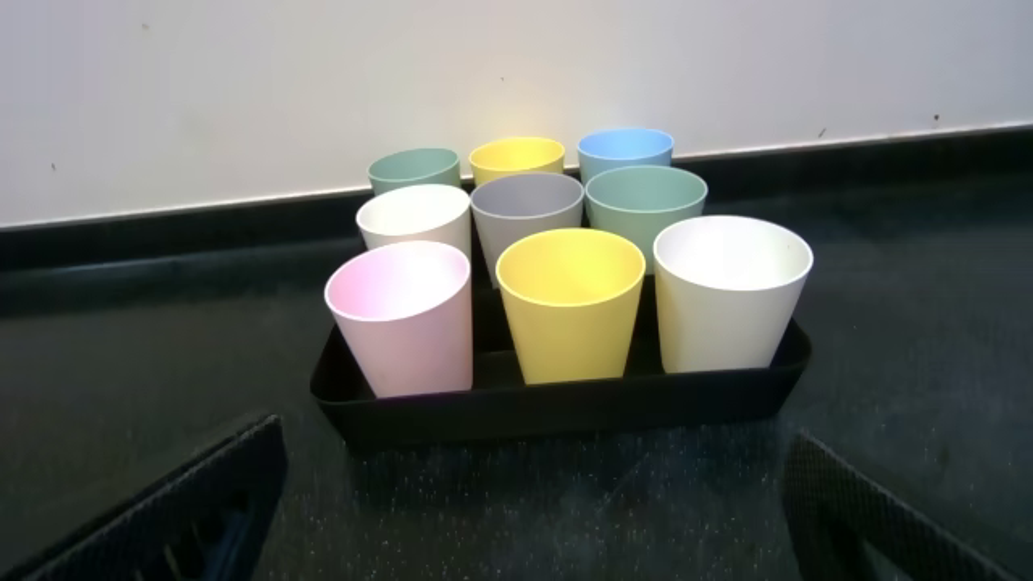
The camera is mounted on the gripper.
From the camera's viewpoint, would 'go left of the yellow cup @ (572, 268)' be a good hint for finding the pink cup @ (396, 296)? yes
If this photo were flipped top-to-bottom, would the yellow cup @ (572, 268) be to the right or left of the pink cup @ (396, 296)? right
